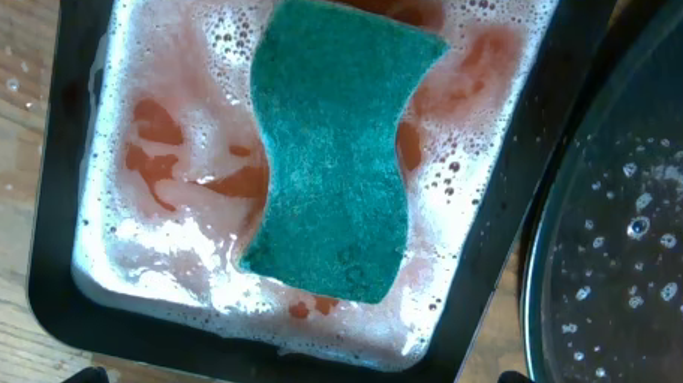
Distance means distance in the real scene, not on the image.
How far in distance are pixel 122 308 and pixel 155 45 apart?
12.4 centimetres

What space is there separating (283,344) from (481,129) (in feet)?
0.456

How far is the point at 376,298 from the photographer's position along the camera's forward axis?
0.203m

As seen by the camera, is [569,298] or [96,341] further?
[569,298]

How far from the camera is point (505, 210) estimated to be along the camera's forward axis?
21.6 cm

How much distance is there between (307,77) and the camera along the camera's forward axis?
7.29 inches

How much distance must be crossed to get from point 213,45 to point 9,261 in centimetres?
14.8

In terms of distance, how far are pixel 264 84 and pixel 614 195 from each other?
0.168 metres

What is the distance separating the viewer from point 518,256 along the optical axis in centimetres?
24.7

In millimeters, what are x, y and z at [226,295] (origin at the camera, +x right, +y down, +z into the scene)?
(-56, 51, 230)

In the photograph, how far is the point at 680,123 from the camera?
0.754ft

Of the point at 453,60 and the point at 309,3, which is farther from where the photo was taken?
the point at 453,60

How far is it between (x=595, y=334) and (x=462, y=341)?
0.083 m

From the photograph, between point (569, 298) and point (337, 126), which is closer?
point (337, 126)

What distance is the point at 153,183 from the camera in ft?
0.704

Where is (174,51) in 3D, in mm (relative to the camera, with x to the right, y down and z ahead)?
(-71, -59, 203)

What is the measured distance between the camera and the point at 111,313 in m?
0.221

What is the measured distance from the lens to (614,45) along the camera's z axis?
0.225 meters

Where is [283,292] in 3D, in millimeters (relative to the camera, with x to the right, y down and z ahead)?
(-28, 49, 233)

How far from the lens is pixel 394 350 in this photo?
24.6 centimetres
